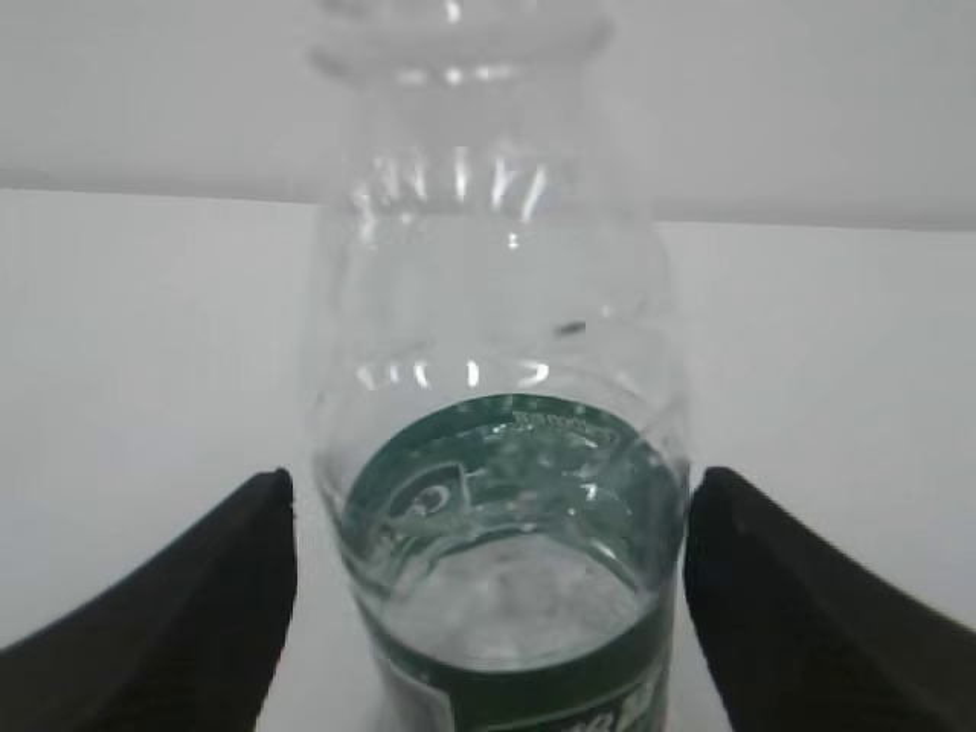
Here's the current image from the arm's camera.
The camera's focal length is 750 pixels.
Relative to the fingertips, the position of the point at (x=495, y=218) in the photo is higher.
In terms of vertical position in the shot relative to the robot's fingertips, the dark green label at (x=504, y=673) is further down.
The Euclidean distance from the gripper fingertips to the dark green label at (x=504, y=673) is 26 mm.
